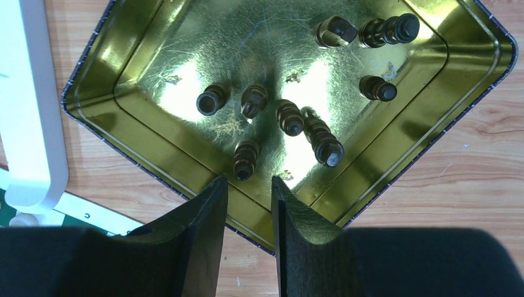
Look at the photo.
Estimate how far from the lens the gold tin @ (x=123, y=75) is. Report lengths in cm. No need to be exact. From where the picture was taken, the gold tin @ (x=123, y=75) is about 18 cm away.
gripper has to go left to reach the gold tin @ (x=123, y=75)? (yes/no) yes
